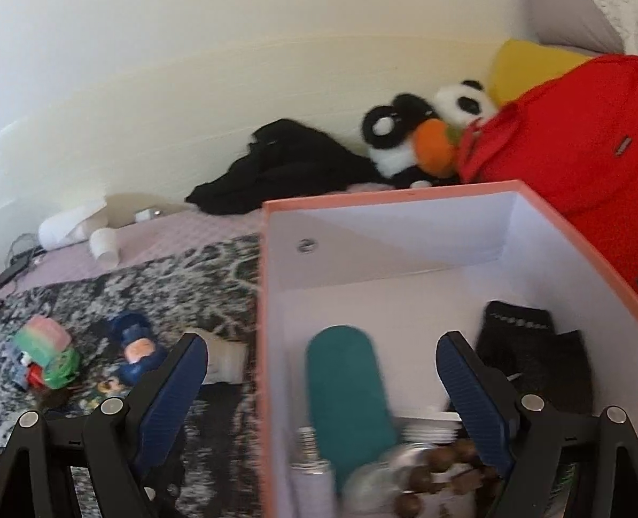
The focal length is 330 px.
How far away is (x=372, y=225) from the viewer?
0.35 metres

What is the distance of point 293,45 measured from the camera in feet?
1.75

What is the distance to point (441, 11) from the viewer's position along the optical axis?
515mm

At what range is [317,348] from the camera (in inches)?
11.75

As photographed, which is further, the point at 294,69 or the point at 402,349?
the point at 294,69

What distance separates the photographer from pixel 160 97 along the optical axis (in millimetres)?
540

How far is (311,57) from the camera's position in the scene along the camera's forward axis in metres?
0.55

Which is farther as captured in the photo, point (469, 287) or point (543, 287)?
point (469, 287)

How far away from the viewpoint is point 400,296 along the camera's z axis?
0.38 metres

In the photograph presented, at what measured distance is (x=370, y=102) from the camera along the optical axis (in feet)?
2.06

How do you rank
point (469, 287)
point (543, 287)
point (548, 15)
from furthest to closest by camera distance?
point (548, 15), point (469, 287), point (543, 287)

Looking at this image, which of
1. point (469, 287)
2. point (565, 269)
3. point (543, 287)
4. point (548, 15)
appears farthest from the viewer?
point (548, 15)

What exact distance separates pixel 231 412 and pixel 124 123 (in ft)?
1.95

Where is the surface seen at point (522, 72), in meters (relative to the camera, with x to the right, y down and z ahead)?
(0.434, -0.394, 0.517)

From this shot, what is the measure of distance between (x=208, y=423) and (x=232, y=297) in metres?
0.17

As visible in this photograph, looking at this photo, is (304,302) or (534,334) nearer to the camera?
(534,334)

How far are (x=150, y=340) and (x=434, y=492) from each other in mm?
310

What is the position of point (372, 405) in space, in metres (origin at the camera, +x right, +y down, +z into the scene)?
(0.043, 0.119, 0.247)

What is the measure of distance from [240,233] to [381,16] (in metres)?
0.51

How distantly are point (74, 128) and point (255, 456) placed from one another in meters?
0.71

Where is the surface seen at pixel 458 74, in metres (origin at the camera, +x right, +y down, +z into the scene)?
(0.316, -0.415, 0.608)

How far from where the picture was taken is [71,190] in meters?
0.60

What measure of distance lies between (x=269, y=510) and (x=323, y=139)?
0.62 meters
